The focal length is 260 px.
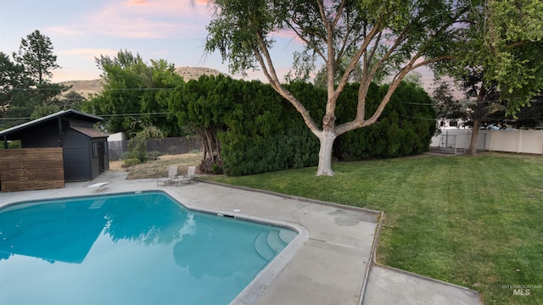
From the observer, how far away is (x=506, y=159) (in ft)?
43.1

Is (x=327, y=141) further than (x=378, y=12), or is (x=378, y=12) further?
(x=327, y=141)

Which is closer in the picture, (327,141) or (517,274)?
(517,274)

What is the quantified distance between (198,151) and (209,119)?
13043 millimetres

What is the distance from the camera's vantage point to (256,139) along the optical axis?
1206 cm

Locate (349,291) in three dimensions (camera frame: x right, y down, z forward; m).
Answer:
(1.09, 1.92, 3.64)

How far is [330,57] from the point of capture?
10477mm

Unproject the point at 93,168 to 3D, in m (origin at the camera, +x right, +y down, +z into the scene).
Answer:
(-8.79, 0.78, 13.02)

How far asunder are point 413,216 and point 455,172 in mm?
5747

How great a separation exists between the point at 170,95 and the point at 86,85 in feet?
233

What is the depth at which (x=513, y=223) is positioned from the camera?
5.68 metres

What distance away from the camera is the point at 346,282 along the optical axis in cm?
385

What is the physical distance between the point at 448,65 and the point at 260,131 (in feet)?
26.3

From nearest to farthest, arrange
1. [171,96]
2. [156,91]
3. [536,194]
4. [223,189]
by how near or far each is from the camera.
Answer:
[536,194] < [223,189] < [171,96] < [156,91]

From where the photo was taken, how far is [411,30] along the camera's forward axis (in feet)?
32.6

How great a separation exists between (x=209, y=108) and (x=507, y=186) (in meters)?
11.2

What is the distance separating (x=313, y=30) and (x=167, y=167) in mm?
11011

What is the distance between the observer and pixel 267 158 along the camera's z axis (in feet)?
41.0

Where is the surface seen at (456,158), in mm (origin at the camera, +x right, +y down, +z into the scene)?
(9708, 335, 13852)

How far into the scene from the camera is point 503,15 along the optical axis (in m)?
7.20

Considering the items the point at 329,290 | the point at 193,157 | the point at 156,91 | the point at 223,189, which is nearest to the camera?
the point at 329,290

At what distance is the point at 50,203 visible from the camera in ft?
30.9
